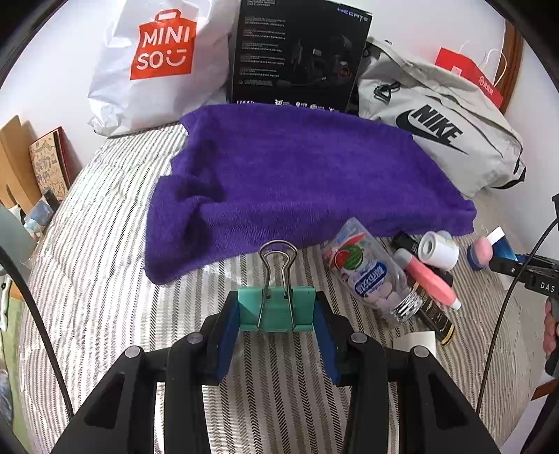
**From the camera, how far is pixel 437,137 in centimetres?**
25.7 centimetres

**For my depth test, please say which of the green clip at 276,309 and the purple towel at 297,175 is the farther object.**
the purple towel

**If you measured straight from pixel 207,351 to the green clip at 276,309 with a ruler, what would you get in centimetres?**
5.0 centimetres

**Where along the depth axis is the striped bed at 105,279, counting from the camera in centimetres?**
13.0 centimetres

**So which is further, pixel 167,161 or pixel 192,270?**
pixel 167,161

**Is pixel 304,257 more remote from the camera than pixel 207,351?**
yes

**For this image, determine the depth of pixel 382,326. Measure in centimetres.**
13.7 centimetres

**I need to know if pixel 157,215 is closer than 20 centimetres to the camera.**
yes

